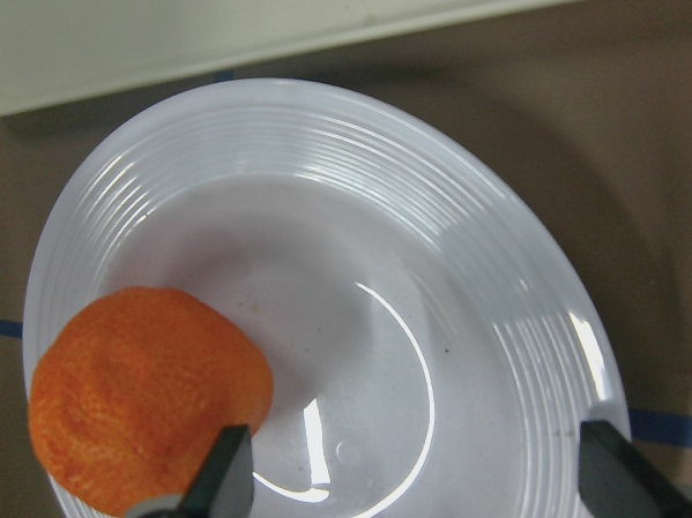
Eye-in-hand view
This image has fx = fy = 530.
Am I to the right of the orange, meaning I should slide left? Yes.
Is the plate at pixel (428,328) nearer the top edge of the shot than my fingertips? Yes.
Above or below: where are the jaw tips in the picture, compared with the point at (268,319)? Below.
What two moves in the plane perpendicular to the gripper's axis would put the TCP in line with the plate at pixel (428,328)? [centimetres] 0.6 right; 2.9 up
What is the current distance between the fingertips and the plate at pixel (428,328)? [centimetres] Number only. 3.4
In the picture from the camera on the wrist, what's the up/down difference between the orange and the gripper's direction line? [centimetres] 1.5 up
